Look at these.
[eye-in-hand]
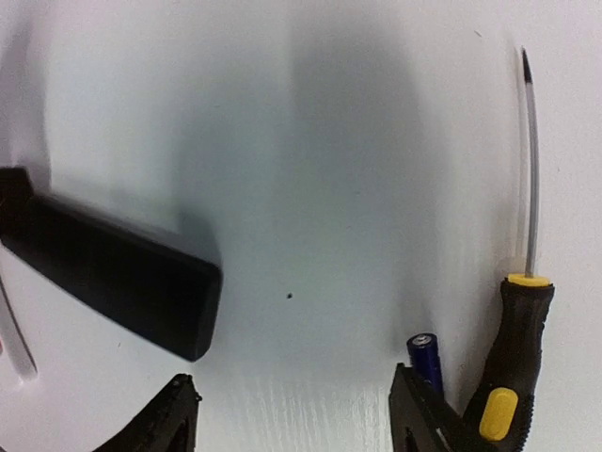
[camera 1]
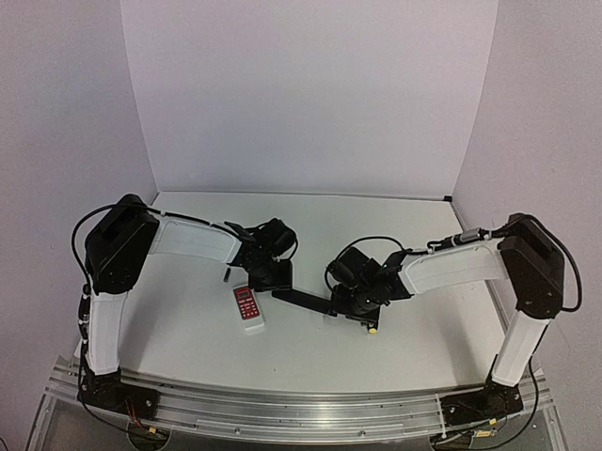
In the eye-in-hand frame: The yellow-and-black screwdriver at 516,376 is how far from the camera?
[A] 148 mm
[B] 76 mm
[B]
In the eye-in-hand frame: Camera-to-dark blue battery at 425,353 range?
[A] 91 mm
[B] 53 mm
[A]
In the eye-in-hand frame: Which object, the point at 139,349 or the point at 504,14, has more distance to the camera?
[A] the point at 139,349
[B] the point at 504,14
[A]
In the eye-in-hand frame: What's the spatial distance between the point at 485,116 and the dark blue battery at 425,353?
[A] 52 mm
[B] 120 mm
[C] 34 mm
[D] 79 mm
[D]
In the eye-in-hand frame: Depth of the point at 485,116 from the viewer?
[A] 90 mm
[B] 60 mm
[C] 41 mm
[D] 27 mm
[A]
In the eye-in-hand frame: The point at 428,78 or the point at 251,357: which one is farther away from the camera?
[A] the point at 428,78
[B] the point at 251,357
[B]
